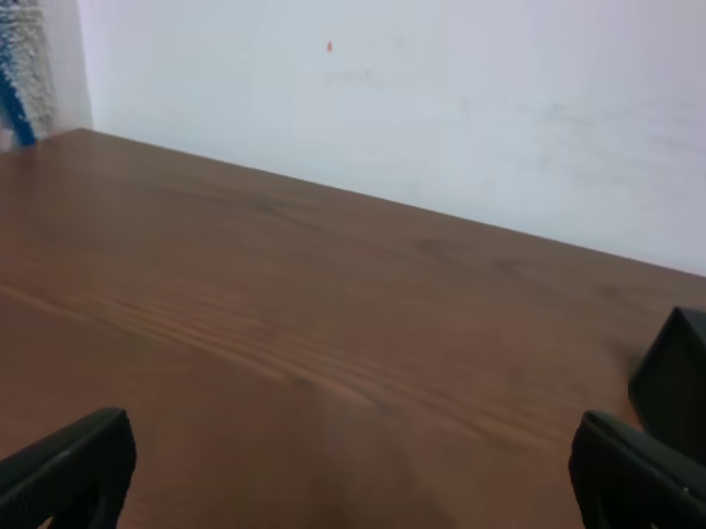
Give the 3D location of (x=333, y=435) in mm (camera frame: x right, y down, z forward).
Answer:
(-13, 107, 299)

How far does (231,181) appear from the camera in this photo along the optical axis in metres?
0.606

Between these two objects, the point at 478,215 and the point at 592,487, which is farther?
the point at 478,215

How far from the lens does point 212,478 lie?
0.263 meters

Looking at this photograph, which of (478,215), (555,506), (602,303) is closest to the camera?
(555,506)

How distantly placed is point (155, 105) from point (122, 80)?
0.056 meters

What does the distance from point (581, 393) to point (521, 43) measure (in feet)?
1.221

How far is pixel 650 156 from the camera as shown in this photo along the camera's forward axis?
0.536m

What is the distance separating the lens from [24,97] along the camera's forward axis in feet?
1.948

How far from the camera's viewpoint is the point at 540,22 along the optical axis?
50.5cm

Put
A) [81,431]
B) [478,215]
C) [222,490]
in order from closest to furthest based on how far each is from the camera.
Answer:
[81,431] → [222,490] → [478,215]

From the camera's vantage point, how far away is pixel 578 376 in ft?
1.249

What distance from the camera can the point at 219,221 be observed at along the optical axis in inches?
20.12

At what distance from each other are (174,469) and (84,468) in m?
0.209

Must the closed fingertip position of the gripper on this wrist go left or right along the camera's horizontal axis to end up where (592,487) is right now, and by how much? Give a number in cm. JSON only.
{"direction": "right", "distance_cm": 4.6}

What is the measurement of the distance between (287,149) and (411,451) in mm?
454

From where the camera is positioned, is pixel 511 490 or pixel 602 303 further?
pixel 602 303

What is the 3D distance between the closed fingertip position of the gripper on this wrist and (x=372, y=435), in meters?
0.221

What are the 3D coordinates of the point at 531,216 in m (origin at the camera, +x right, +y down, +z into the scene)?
(0.224, -0.060, 0.599)

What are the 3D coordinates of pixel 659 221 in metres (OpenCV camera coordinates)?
(0.363, -0.052, 0.564)

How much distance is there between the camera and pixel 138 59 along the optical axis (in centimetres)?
63.8

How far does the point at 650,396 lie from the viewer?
13.45 inches

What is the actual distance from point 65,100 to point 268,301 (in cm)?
48.1

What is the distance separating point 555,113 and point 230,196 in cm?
38.6

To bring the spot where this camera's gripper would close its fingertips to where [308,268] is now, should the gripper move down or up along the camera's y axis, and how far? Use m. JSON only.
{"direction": "up", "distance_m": 0.030}

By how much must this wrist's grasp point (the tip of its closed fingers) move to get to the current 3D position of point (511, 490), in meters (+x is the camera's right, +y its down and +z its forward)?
(0.096, 0.101, 0.189)

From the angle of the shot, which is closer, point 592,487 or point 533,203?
point 592,487
